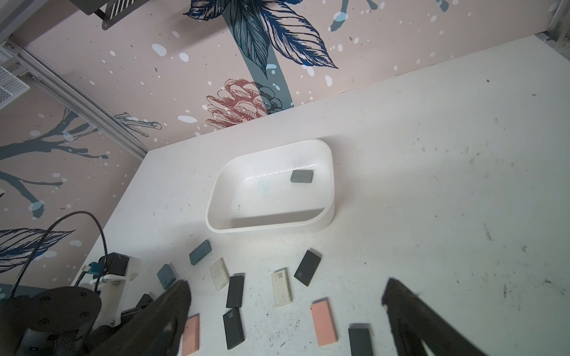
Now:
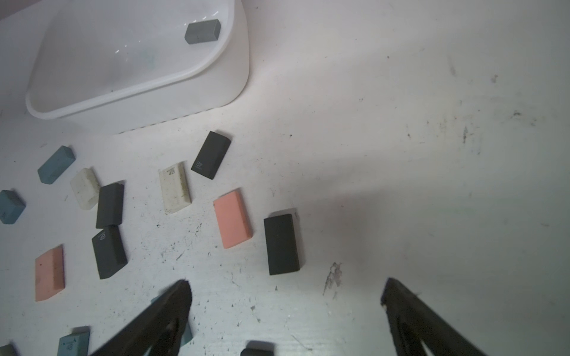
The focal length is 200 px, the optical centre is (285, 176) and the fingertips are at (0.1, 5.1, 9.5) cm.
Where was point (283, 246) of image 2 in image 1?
[364, 354]
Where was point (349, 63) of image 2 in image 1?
[407, 215]
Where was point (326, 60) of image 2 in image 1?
[389, 210]
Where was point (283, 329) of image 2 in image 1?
out of view
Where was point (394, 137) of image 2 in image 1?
[445, 281]
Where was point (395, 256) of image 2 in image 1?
out of view
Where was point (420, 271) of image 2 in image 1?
out of view
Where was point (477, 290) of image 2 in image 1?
out of view
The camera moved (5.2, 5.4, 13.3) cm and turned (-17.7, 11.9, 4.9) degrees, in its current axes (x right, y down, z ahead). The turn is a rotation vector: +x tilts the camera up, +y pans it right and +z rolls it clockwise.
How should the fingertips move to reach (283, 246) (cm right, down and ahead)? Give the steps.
Same point in image 1: (364, 354)
Lens distortion: small
Corrected for the turn = (364, 354) rotated by (17.7, -11.9, -4.9) degrees = (319, 255)
Shift in x = 319 − 283 = 36 px
Pixels from centre = 319 − 285 = 34 px
Depth = (focal length × move right − pixels from centre × move ahead) / shift = (200 × 5.2 − 34 × 13.3) / 36 = (1040 − 452.2) / 36 = 587.8 / 36 = 16.3 cm
Right of the camera ≈ -0.1 cm
Down from the camera ≈ 5.3 cm
Offset = (right, down, depth) − fingertips = (-0.1, 5.3, 16.3) − (0.1, 5.1, 9.5) = (-0.2, 0.2, 6.8) cm
Would closing now pinch that exact spot? no
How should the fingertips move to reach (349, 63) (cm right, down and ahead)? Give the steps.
Same point in image 1: (407, 215)
Lens distortion: small, but non-square pixels can throw off triangulation
Depth by eye ≈ 21.1 cm
Right of the camera ≈ 6.8 cm
Down from the camera ≈ -11.1 cm
Offset = (right, down, depth) − fingertips = (6.8, -11.1, 21.1) − (0.1, 5.1, 9.5) = (6.7, -16.2, 11.6) cm
Would closing now pinch that exact spot? no
